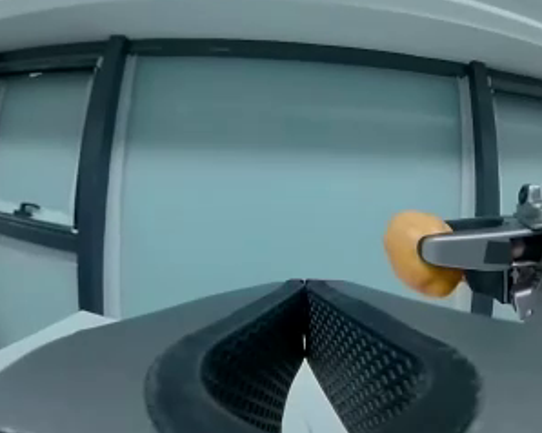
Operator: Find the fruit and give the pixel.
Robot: 410,251
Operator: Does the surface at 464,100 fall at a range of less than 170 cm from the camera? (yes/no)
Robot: yes
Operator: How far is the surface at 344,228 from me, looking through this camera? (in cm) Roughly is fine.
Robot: 112 cm
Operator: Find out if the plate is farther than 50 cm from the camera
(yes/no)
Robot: no plate in view
